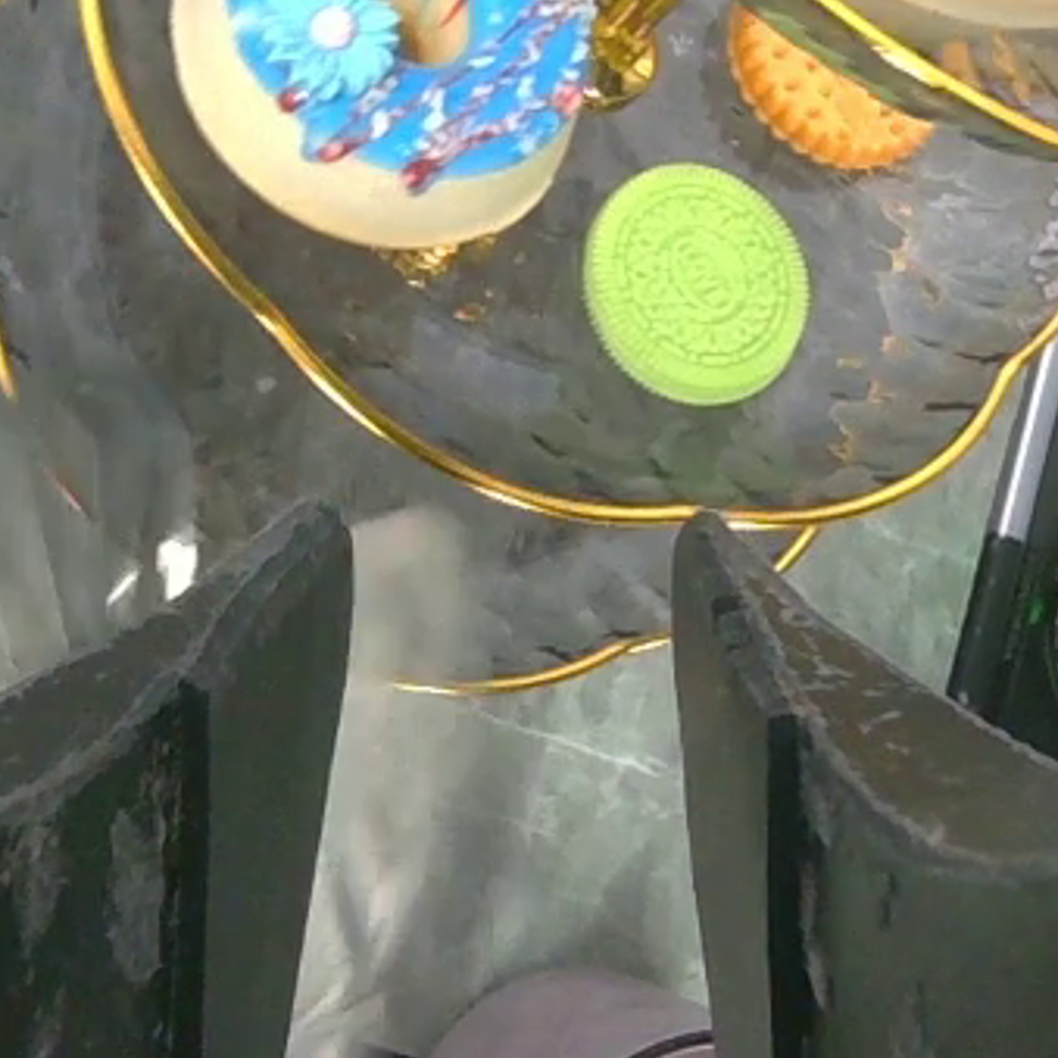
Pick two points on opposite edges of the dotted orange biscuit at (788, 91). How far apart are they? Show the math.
Actual size ≈ 4.0 cm
Edges: (728, 54), (901, 161)
Apparent size = sqrt((901 - 728)^2 + (161 - 54)^2) = 203 px
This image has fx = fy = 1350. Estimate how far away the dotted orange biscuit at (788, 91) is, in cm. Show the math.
Distance = focal length * actual size / apparent size = 1350 * 4.0 / 203 = 26.6 cm
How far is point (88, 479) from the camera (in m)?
0.318
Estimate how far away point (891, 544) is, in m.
0.392
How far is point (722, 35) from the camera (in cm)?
27.0
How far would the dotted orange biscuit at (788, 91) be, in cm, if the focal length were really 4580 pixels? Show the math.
Distance = focal length * actual size / apparent size = 4580 * 4.0 / 203 = 90.2 cm
